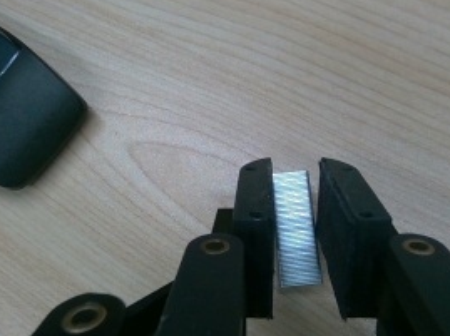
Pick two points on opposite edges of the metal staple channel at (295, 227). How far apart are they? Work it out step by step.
True size ≈ 3.1 cm
Edge pixels: (292, 173), (300, 285)
Apparent size = √((300 - 292)² + (285 - 173)²) = 112 px
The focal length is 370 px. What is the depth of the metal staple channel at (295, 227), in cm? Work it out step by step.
Depth = focal length × true size / apparent size = 370 × 3.1 / 112 = 10.2 cm
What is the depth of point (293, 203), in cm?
9.8
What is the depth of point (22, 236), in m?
0.123
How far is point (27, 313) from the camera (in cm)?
11.5
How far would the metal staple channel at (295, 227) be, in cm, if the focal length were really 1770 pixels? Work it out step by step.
Depth = focal length × true size / apparent size = 1770 × 3.1 / 112 = 49.0 cm
